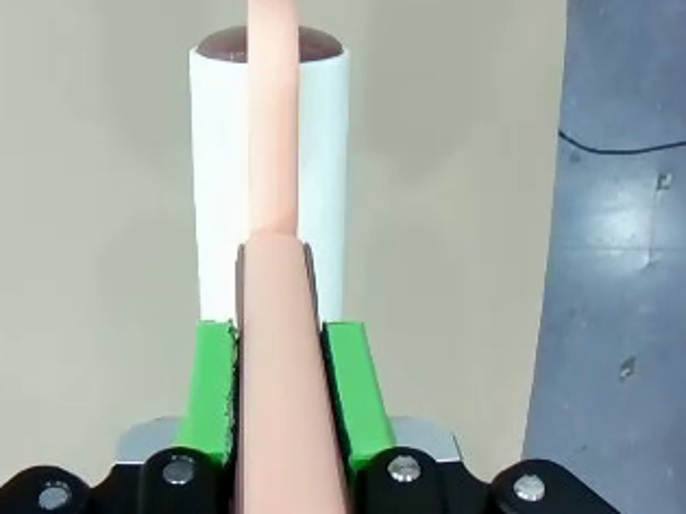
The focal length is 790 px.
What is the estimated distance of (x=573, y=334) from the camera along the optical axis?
117.4cm

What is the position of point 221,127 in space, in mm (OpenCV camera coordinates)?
(-32, -34, 204)

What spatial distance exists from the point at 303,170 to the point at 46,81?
0.694ft

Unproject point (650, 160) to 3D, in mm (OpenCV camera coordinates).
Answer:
(449, -133, 1090)

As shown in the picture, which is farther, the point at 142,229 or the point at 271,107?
the point at 142,229

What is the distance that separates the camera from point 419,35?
0.345 metres

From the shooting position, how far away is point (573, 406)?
1.208 m

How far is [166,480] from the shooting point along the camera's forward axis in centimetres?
11.5

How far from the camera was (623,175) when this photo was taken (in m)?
1.099

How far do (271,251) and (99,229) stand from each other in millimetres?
227

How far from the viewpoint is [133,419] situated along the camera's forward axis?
410mm

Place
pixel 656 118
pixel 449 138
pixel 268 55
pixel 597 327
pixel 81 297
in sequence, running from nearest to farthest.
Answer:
1. pixel 268 55
2. pixel 449 138
3. pixel 81 297
4. pixel 656 118
5. pixel 597 327

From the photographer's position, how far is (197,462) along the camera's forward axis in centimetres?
11.9

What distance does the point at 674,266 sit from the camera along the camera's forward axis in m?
1.132

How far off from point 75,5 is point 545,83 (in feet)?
0.742

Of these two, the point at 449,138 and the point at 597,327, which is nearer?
the point at 449,138
